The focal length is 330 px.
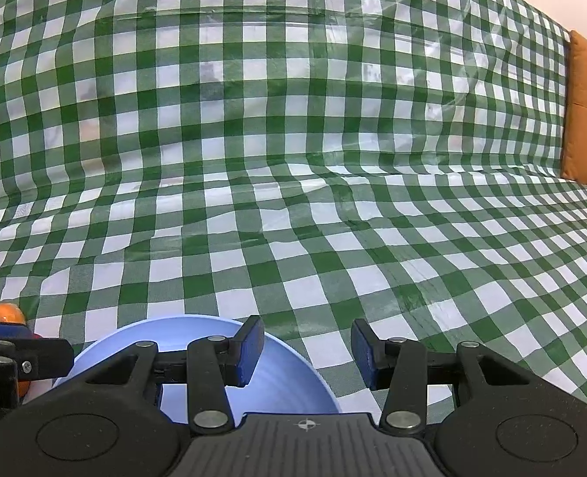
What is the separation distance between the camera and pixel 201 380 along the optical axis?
0.072m

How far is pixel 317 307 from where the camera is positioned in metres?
0.275

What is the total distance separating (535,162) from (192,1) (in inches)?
31.30

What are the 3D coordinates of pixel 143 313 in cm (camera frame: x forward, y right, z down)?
(25.0, -12.8, 6.2)

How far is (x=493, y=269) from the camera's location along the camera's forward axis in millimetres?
316

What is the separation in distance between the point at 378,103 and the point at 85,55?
0.448 m

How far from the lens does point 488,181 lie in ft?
1.637

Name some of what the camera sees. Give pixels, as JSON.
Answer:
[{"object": "checked cloth", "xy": [354, 174]}]

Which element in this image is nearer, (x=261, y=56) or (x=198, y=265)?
(x=198, y=265)

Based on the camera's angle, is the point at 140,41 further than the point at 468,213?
No

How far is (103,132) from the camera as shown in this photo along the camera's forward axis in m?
0.389

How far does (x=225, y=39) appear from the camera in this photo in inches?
15.34

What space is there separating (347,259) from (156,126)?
0.316 m

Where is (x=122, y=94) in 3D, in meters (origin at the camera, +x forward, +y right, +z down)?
(0.377, -0.239, -0.200)

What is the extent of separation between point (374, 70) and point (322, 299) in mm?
377

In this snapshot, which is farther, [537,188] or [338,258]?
[537,188]

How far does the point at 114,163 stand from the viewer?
0.412 metres

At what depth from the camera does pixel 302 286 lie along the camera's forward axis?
0.290m
